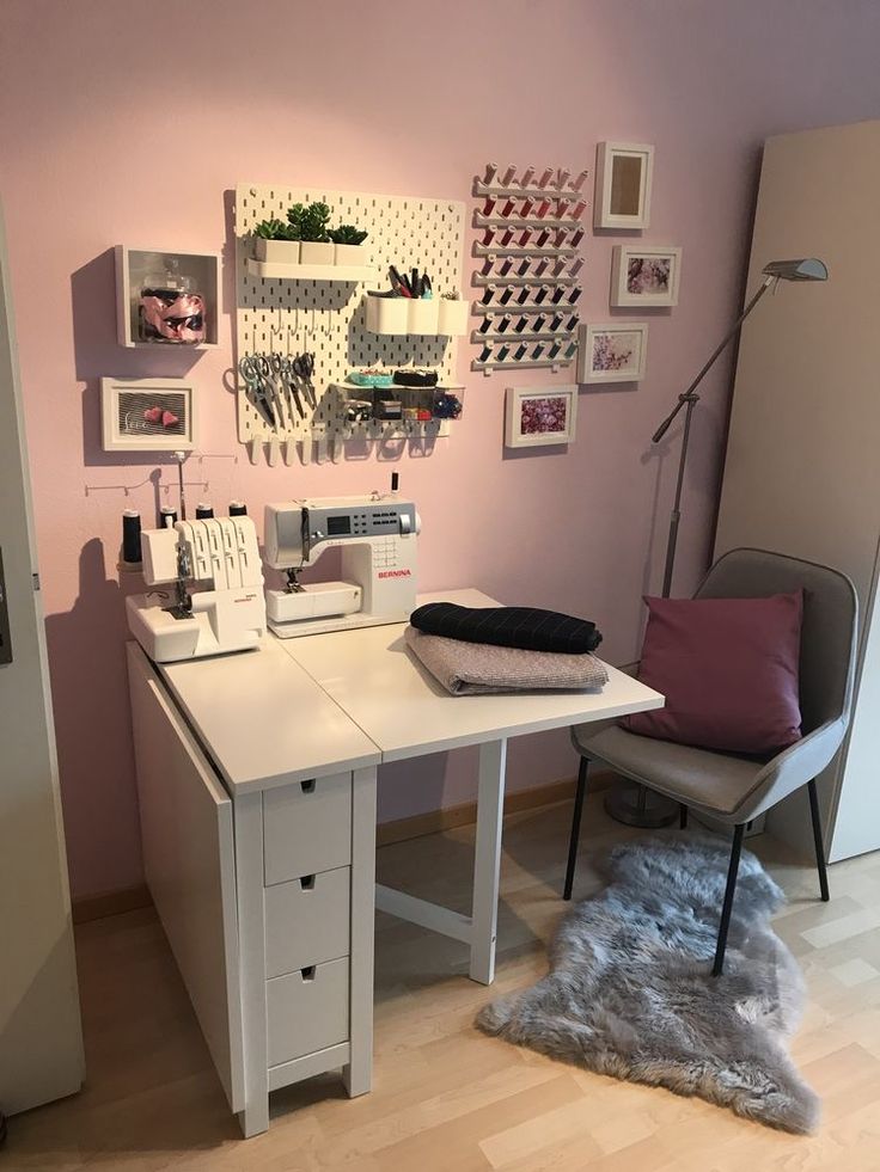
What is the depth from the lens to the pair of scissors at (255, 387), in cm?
227.1
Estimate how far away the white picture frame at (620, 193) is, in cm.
261.7
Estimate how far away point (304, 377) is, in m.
2.311
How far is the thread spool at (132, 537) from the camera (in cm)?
210.2
